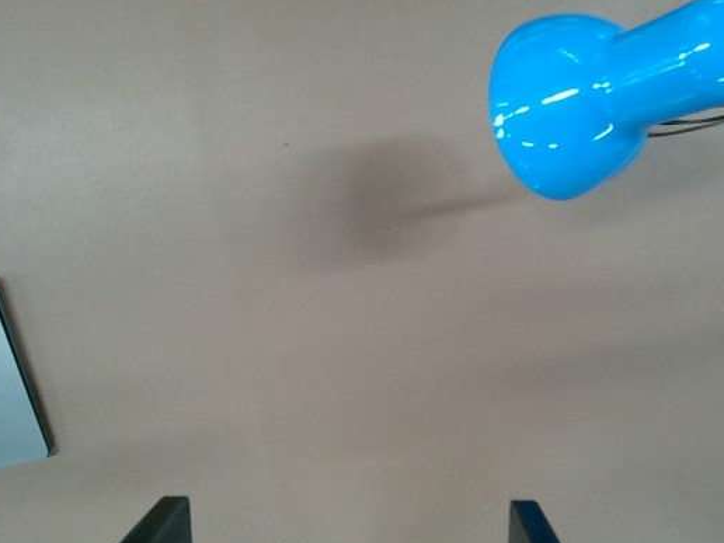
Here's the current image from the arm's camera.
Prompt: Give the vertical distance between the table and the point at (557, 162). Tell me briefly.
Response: The point at (557, 162) is 0.248 m above the table.

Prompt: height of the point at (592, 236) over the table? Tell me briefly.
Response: The point at (592, 236) is 0.000 m above the table.

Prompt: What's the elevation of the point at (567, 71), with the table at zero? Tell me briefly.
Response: The point at (567, 71) is 0.267 m above the table.

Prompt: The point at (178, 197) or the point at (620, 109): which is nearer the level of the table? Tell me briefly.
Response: The one that's lower is the point at (178, 197).

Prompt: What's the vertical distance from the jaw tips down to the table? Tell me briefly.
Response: The fingertips are 0.442 m off the table.

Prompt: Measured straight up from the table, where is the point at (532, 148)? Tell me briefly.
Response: Relative to the table, the height of the point at (532, 148) is 0.246 m.

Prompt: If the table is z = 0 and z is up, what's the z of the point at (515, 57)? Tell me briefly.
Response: The point at (515, 57) is 0.246 m above the table.

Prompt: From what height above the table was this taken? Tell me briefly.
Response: The lens's height over the table is 0.589 m.

